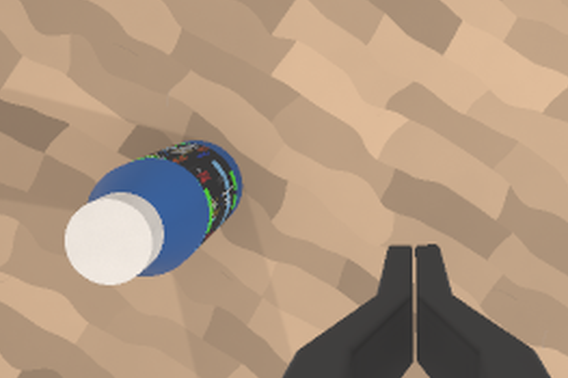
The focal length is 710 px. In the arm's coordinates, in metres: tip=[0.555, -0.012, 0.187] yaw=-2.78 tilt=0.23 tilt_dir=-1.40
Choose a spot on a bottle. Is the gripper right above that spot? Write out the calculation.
Bottle: at (154, 212)
Spot straight below the gripper: (397, 172)
Gap right in the image ~ -0.089 m
Gap up in the image ~ 0.004 m
Image right, in the arm's axes = (cos(yaw), sin(yaw)) = (cos(-2.78), sin(-2.78)) = (-0.935, -0.354)
Image up, in the arm's axes = (-sin(yaw), cos(yaw)) = (0.354, -0.935)
Move = gap right * image right + gap up * image up = -0.089 * (-0.935, -0.354) + 0.004 * (0.354, -0.935) = (0.085, 0.028) m
Goal = tip + move = (0.555, -0.012) + (0.085, 0.028) = (0.640, 0.016) m
Length of the move = sqrt(0.085**2 + 0.028**2) = 0.089 m
Lined up (within 0.02 m)? 0.089 >= 0.02, so no
